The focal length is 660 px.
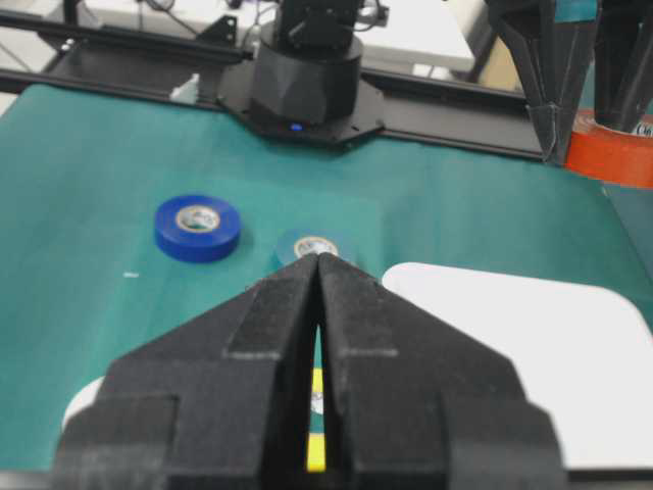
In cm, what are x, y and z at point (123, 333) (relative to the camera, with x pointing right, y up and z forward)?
(-14.9, -6.0, 49.7)

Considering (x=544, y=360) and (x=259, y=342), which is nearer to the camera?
(x=259, y=342)

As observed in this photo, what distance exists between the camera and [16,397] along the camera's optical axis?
0.440 m

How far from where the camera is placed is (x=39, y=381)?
1.482 ft

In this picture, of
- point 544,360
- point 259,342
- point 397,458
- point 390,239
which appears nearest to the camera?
point 397,458

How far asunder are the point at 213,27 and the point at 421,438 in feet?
3.203

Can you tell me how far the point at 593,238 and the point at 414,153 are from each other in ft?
0.730

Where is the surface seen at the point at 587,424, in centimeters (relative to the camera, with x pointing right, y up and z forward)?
(19.4, -12.5, 48.4)

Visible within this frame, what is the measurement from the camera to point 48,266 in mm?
538

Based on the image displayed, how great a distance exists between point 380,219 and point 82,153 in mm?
310

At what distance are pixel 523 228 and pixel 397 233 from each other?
0.147 meters

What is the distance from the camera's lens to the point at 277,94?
0.756 m

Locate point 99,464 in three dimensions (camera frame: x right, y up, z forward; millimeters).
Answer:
(-21, -20, 63)

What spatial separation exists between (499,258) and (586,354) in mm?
147

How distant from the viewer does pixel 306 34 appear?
28.55 inches

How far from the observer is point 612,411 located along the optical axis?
49.5 cm

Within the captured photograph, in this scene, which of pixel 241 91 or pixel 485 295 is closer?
pixel 485 295

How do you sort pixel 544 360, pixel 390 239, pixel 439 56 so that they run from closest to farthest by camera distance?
pixel 544 360 → pixel 390 239 → pixel 439 56

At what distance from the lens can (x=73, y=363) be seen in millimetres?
468

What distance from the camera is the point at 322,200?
68.0 centimetres

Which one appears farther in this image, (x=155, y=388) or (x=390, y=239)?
(x=390, y=239)

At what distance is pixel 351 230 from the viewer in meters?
0.649

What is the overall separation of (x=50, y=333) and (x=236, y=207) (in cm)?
22.2
